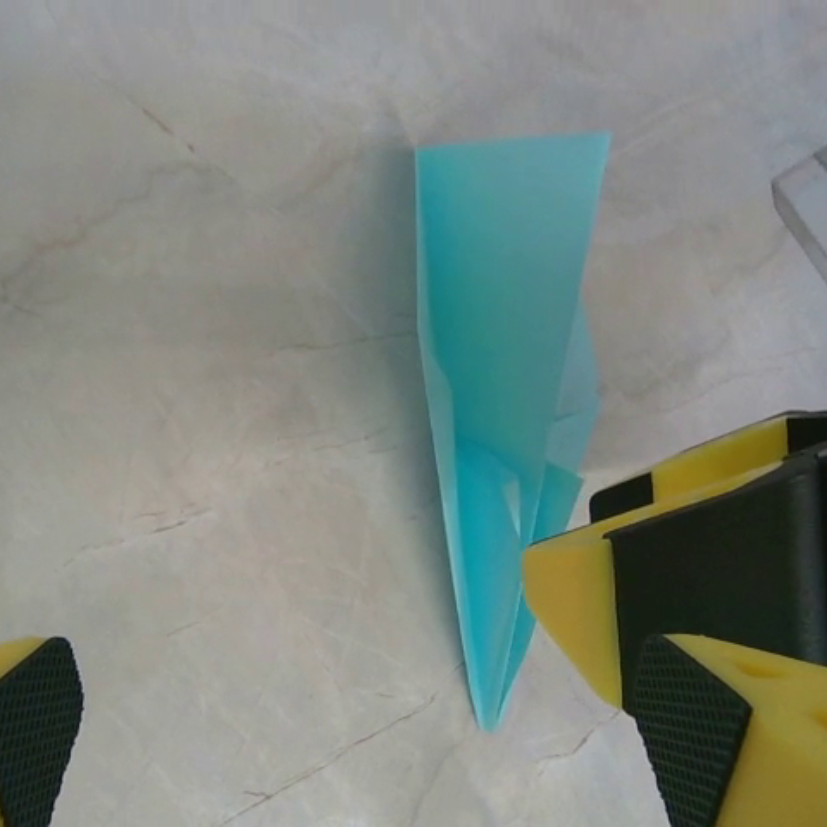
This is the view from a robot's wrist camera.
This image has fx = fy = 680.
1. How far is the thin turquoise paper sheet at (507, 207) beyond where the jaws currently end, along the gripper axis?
16.4 centimetres in the pointing direction.
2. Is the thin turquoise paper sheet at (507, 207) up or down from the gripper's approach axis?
Shift up.
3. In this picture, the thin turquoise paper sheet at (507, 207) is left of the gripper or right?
My answer: right.
